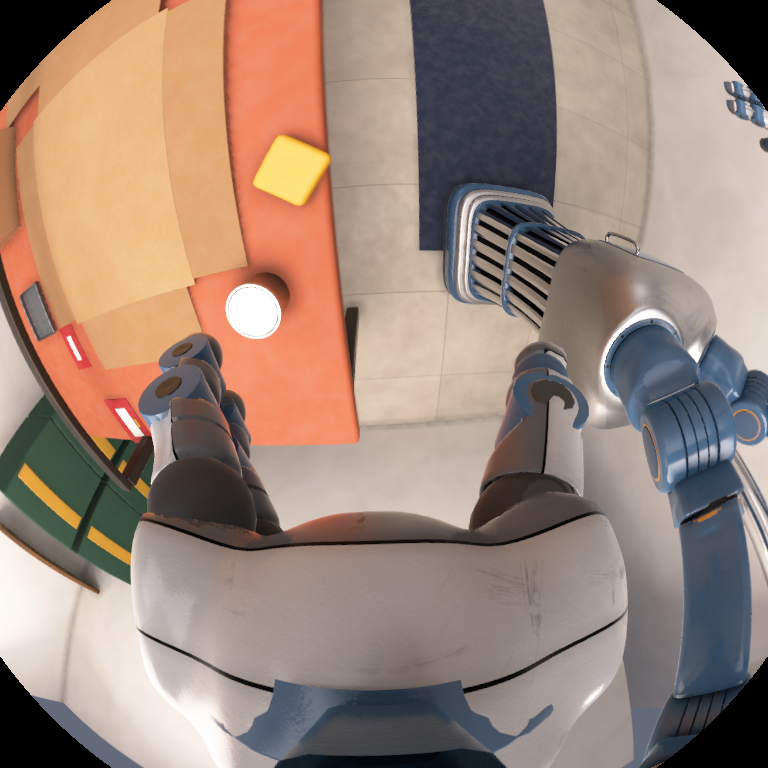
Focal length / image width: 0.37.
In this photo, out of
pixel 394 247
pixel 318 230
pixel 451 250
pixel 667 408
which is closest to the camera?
pixel 667 408

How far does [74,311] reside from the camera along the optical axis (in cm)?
42.7

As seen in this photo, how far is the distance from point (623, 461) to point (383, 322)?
5.805 feet

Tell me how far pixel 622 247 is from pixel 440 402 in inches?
56.09

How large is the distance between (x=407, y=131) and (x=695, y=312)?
113.4 centimetres

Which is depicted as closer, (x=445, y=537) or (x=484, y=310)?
(x=445, y=537)

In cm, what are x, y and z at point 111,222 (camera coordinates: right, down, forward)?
(-57.4, -34.0, 32.6)

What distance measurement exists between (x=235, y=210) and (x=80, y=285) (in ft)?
1.710

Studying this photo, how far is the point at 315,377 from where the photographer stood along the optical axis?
62.4cm

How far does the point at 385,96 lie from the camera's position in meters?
0.709

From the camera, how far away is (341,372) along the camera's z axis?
0.619 metres

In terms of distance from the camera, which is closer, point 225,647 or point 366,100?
point 225,647

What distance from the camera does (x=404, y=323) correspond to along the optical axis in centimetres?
138.3

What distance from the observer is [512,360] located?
1545mm

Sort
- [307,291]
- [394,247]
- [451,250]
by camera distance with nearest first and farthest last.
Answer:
[307,291] → [451,250] → [394,247]

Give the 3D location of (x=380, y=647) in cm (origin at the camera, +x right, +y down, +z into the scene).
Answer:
(0.0, 2.8, 2.1)

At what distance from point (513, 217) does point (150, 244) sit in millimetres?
964

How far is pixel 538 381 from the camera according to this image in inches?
3.22

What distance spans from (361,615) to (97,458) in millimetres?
956

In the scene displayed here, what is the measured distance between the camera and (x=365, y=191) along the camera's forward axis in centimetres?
98.0

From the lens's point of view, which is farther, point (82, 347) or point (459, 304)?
point (459, 304)

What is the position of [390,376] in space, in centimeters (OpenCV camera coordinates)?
(3.6, -4.2, 158.6)

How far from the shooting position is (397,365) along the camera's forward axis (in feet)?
5.056
